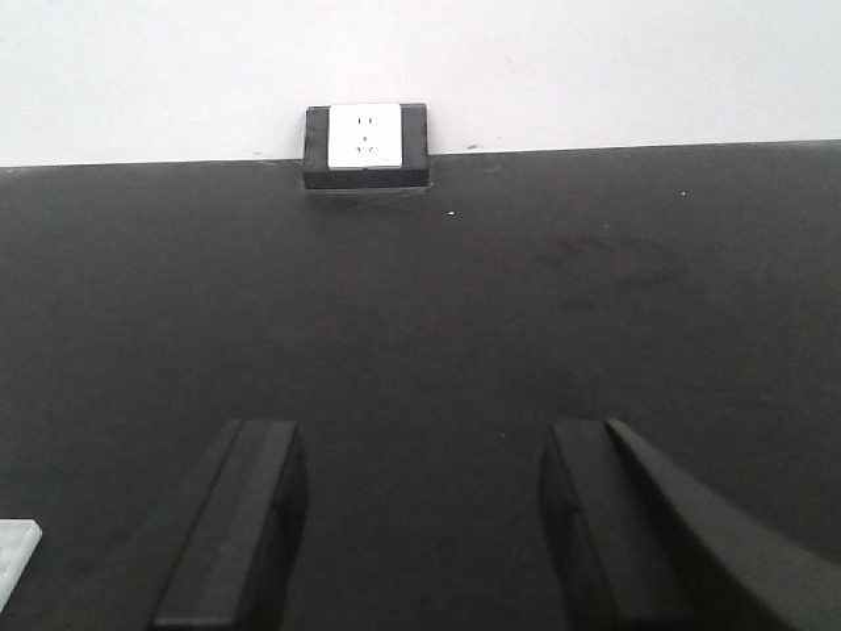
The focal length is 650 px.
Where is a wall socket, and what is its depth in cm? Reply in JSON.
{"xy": [363, 132], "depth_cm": 75.7}
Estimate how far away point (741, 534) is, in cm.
8.1
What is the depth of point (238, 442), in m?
0.106
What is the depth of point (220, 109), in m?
0.790
